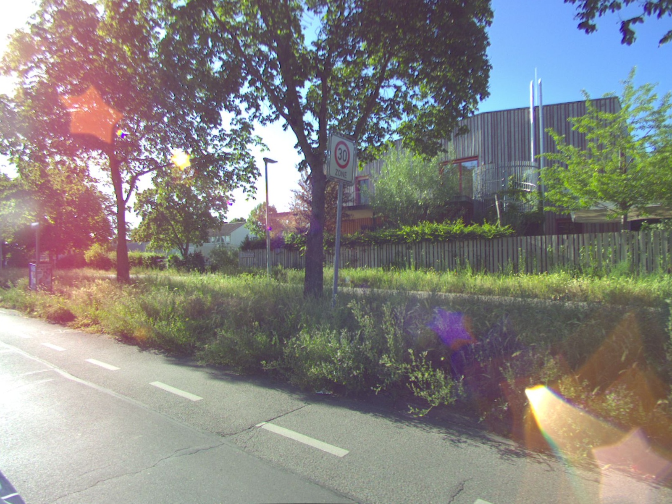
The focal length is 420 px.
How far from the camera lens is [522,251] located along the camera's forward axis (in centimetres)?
1506

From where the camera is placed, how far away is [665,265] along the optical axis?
12.8m

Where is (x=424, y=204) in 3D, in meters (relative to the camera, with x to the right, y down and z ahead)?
(3.93, -2.09, 19.07)

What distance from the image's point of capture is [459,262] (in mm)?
16420

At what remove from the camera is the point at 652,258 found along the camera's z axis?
12960 millimetres

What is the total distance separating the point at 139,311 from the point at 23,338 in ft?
7.35

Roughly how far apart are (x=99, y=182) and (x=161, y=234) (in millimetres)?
9690

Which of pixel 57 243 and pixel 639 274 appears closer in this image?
pixel 639 274

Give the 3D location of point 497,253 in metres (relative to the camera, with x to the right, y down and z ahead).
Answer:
(5.81, 0.03, 15.57)

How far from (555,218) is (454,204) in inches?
195

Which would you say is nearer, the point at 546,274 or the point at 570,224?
the point at 546,274

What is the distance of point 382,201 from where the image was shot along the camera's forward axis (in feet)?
65.5

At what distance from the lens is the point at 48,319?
10.4 m

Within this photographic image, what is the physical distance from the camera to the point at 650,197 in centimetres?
1253

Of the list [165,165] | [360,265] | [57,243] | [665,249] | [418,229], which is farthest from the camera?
[57,243]

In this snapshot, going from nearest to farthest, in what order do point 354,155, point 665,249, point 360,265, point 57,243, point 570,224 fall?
1. point 354,155
2. point 665,249
3. point 360,265
4. point 570,224
5. point 57,243

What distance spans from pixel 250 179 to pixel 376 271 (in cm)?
646

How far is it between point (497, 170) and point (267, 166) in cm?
1311

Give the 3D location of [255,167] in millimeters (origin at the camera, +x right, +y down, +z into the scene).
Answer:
(-3073, -3136, 15758)

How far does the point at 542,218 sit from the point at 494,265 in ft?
17.0

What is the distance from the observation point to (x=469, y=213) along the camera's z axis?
22791mm

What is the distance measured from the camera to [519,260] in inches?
596
